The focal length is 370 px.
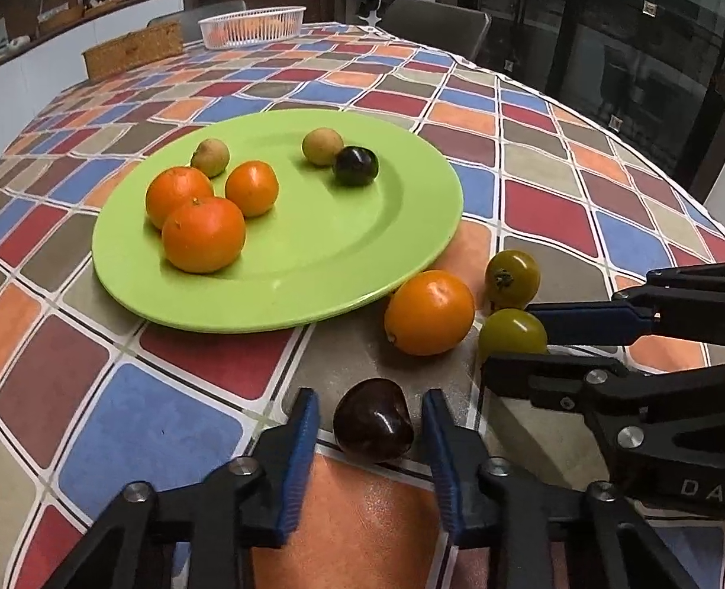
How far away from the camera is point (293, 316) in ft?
0.439

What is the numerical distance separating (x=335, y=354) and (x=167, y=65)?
786 millimetres

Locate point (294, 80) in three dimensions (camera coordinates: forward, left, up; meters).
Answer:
(0.411, 0.090, 0.280)

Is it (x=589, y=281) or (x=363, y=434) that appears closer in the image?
(x=363, y=434)

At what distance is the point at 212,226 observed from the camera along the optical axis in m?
0.150

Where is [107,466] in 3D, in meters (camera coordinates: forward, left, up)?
(0.106, 0.102, -0.067)

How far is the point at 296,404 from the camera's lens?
11.5 cm

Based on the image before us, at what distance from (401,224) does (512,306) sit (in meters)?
0.069

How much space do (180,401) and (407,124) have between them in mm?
295

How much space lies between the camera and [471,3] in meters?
1.385

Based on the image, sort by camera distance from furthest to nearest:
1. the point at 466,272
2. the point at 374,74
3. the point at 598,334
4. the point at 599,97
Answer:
the point at 599,97 → the point at 374,74 → the point at 466,272 → the point at 598,334

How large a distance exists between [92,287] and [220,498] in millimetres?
167

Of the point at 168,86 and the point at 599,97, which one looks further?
the point at 599,97

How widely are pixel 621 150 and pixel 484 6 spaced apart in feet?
5.473

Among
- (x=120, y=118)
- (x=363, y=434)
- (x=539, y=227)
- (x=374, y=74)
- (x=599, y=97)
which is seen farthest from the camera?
(x=599, y=97)

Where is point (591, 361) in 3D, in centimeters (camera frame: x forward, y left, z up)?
(9.8, -7.2, -2.1)

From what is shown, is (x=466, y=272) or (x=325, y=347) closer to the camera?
(x=325, y=347)

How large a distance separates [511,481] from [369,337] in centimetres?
9.3

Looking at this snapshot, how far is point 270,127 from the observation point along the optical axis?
0.261 m

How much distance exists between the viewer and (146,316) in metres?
0.131

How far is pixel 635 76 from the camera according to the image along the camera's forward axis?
0.851 meters

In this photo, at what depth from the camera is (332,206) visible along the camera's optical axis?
0.207 metres

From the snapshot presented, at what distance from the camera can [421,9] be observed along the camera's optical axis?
2.174 ft
